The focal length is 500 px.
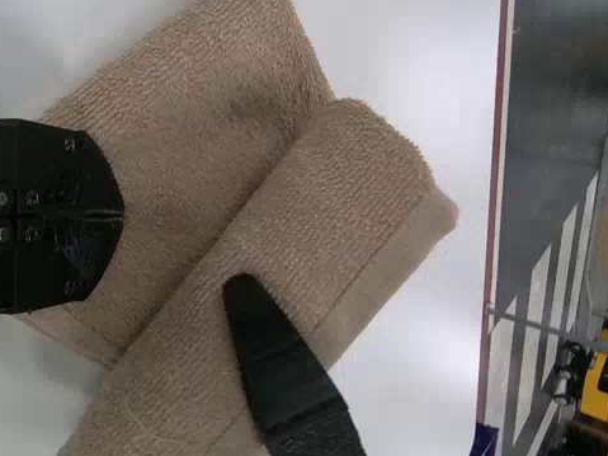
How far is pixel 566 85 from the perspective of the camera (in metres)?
4.006

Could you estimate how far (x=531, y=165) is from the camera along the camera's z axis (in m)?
3.709

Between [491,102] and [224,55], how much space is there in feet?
1.252

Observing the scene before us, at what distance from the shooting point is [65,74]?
0.182 metres

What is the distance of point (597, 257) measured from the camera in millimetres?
6897

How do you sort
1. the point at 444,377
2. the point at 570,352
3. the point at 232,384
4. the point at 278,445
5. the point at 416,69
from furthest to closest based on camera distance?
1. the point at 570,352
2. the point at 444,377
3. the point at 416,69
4. the point at 232,384
5. the point at 278,445

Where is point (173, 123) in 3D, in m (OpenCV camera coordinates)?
(-0.054, -0.043, 0.204)

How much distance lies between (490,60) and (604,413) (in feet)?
24.406

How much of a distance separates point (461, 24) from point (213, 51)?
296mm

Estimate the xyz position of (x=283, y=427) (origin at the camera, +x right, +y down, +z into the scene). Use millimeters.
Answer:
(-6, 59, 148)

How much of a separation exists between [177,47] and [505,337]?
14.535 feet

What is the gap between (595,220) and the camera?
635.2 cm

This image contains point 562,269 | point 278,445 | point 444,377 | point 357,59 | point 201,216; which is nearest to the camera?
point 278,445

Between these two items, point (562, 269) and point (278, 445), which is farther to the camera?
point (562, 269)

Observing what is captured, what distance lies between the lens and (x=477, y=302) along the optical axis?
61.9cm

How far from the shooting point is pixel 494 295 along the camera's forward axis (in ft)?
11.946

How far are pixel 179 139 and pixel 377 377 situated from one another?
0.315 m

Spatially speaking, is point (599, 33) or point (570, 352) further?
point (570, 352)

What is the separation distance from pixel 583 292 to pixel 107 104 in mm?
7682

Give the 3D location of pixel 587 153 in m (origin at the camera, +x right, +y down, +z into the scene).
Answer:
(2.913, -0.774, 5.187)

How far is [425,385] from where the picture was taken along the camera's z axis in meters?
0.539

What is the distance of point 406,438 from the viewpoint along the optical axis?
0.531 m

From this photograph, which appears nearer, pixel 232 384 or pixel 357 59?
pixel 232 384
